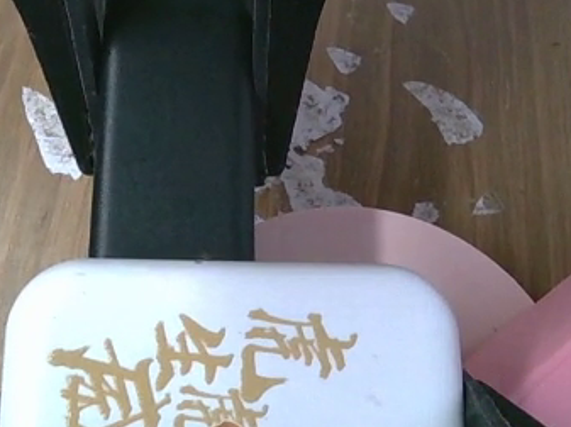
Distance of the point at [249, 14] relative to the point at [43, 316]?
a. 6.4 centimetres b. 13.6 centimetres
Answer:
a
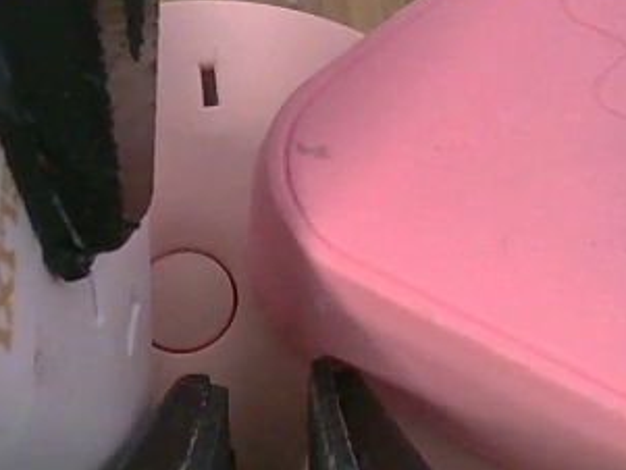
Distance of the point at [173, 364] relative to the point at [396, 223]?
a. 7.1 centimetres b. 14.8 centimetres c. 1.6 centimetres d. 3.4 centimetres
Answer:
d
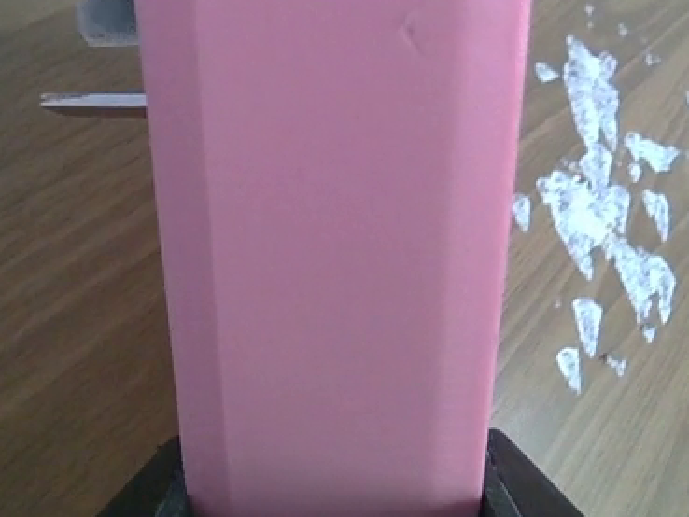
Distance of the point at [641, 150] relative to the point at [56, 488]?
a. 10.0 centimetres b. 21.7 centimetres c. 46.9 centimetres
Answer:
b
